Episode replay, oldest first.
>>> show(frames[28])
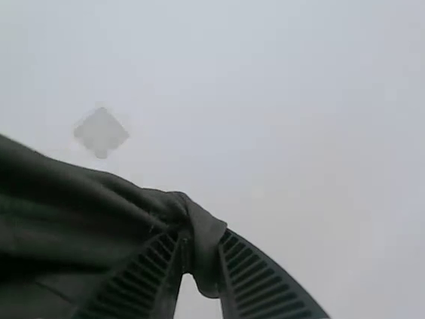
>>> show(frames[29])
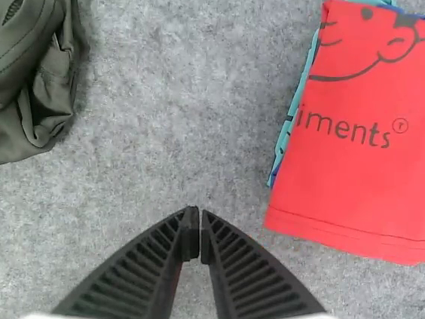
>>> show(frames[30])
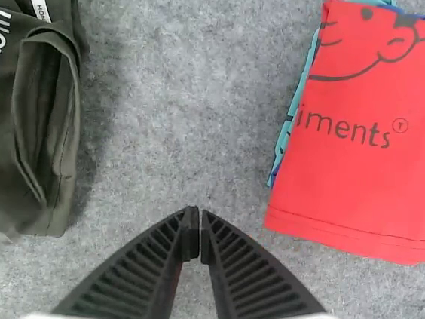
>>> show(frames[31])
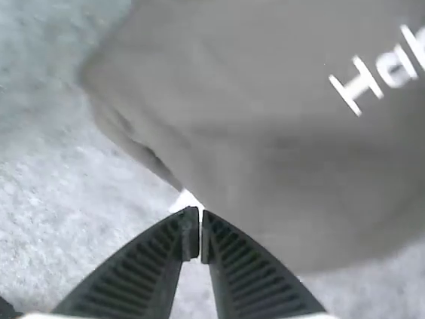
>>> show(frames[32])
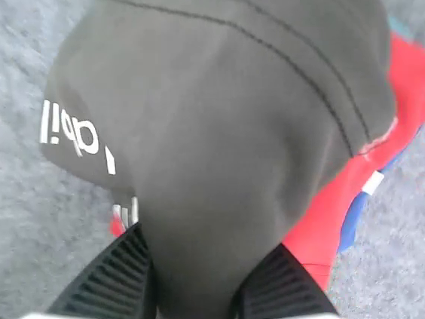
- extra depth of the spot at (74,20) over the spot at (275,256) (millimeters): 111
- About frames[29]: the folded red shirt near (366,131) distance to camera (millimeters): 246
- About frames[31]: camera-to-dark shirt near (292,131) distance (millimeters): 185
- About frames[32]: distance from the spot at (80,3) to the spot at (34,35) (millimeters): 34
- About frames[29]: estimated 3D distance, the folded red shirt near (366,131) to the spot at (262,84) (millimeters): 90
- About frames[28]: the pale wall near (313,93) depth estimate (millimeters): 498
